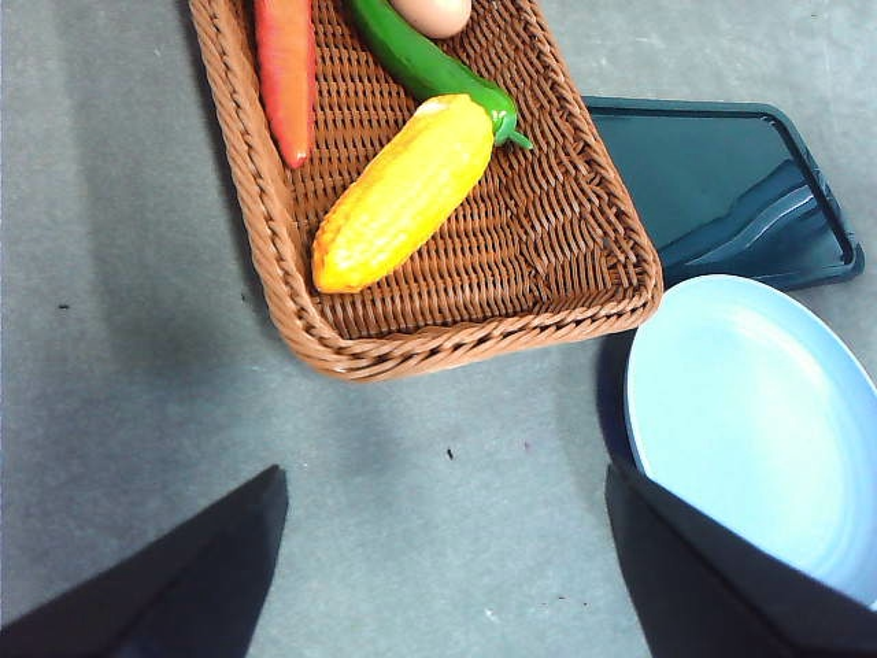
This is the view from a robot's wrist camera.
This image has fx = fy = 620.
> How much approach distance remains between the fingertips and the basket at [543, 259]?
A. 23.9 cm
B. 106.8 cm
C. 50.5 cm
A
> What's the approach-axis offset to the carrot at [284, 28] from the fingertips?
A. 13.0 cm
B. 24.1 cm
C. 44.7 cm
B
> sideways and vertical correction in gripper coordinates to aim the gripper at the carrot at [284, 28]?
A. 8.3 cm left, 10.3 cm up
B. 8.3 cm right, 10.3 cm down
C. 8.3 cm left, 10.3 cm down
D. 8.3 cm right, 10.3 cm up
A
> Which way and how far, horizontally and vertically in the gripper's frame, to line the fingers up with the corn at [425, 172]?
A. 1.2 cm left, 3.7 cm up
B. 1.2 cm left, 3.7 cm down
A
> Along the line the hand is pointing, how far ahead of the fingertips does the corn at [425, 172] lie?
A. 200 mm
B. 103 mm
A
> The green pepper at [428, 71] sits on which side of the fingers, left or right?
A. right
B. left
B
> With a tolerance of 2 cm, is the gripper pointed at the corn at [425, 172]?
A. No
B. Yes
A
